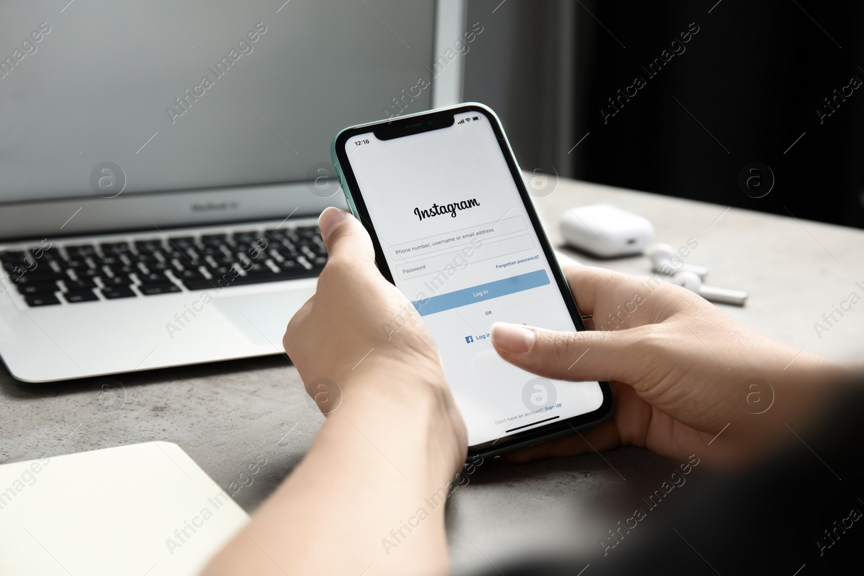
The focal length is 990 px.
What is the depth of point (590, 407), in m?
0.38
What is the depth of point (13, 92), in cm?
48.7
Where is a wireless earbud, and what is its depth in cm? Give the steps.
Pixel: (708, 290)
Endpoints: (672, 276), (744, 302)
Size in pixels = √((744 − 672)² + (302 − 276)²) = 77 px
Real size ≈ 3.9 cm
Depth = focal length × real size / size in pixels = 990 × 3.9 / 77 = 50.1 cm
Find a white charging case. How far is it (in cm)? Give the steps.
Pixel: (606, 230)
Endpoints: (561, 224), (653, 237)
Size in pixels = √((653 − 561)² + (237 − 224)²) = 93 px
Real size ≈ 5.4 cm
Depth = focal length × real size / size in pixels = 990 × 5.4 / 93 = 57.5 cm
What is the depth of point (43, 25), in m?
0.48
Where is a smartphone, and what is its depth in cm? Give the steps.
Pixel: (468, 263)
Endpoints: (398, 118), (548, 437)
Size in pixels = √((548 − 398)² + (437 − 118)²) = 353 px
Real size ≈ 14.1 cm
Depth = focal length × real size / size in pixels = 990 × 14.1 / 353 = 39.5 cm
